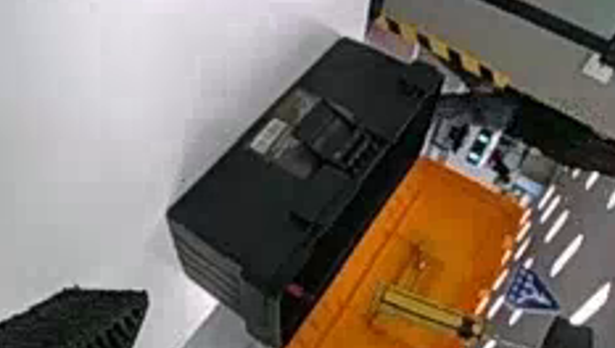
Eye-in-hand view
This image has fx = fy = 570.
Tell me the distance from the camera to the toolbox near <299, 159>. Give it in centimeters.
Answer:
61.9 centimeters.
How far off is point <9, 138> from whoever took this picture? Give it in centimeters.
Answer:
37.4 centimeters.
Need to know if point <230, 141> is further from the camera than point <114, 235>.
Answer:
Yep.
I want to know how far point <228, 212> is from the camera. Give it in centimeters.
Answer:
58.8 centimeters.
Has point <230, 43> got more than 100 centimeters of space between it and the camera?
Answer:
Nope.
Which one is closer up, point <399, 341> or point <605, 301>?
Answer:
Point <399, 341>.
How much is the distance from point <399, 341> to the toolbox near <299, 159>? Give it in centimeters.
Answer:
28.1 centimeters.
